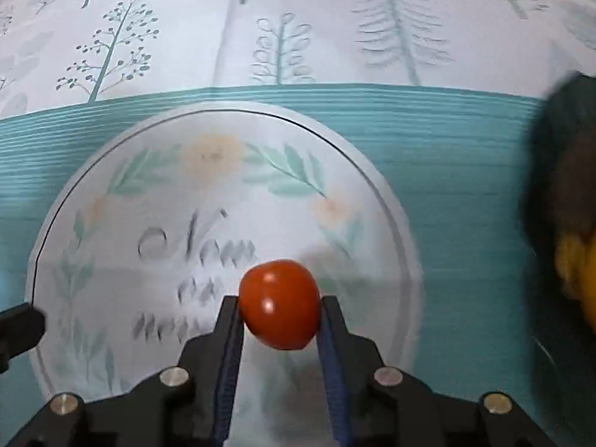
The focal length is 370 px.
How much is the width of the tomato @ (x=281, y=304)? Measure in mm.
Side to side, the width of the tomato @ (x=281, y=304) is about 24 mm.
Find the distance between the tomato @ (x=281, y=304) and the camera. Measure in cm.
Seen from the camera, the tomato @ (x=281, y=304) lies at a depth of 10.2 cm.
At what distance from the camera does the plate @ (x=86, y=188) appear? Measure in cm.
The plate @ (x=86, y=188) lies at roughly 18.8 cm from the camera.
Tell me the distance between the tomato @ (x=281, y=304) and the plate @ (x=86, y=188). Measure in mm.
The estimated distance from the plate @ (x=86, y=188) to the tomato @ (x=281, y=304) is 145 mm.
